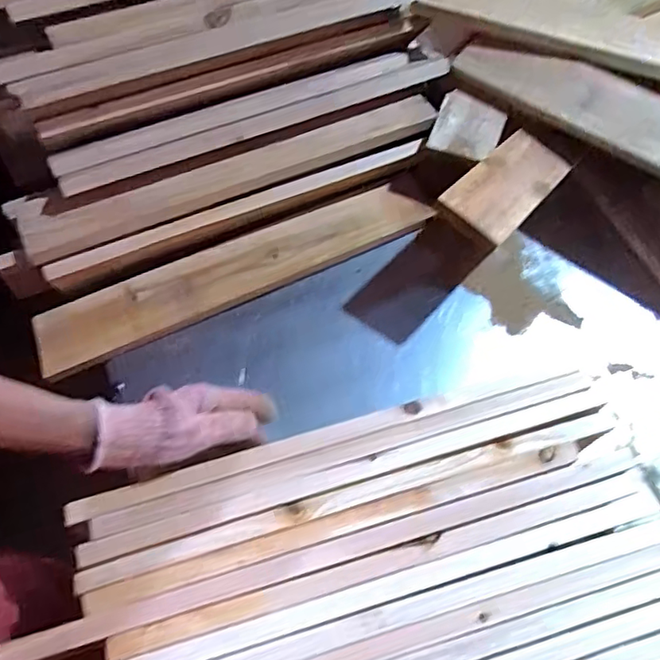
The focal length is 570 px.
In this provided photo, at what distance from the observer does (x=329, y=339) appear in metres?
0.66

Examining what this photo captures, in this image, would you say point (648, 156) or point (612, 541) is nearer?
point (612, 541)

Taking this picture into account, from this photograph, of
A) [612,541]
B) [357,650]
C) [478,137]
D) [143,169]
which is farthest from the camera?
[478,137]

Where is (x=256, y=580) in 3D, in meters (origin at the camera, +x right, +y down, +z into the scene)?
(-0.060, 0.205, 0.465)

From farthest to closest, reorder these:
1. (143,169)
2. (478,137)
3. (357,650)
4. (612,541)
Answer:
(478,137) > (143,169) > (612,541) > (357,650)

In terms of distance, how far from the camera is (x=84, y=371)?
24.24 inches

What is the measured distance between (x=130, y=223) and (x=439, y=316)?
365mm

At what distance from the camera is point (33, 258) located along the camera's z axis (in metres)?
0.59

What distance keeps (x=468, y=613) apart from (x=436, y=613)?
0.085 feet

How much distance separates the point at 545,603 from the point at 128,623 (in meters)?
0.34

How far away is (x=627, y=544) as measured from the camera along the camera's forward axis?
49.2 centimetres

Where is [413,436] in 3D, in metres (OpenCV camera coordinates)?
(0.077, 0.099, 0.526)

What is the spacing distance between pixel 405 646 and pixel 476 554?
9.3 centimetres

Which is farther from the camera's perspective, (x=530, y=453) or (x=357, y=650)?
(x=530, y=453)

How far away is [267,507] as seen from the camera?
1.612 feet

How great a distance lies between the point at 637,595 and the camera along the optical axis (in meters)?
0.47

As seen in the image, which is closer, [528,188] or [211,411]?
[211,411]

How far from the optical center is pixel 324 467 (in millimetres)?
509

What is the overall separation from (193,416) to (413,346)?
0.28 metres

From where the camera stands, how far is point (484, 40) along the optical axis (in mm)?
719

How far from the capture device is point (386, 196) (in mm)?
723

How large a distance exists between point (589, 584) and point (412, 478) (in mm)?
168

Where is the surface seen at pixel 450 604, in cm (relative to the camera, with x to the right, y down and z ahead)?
(9.8, 22.4, 46.4)
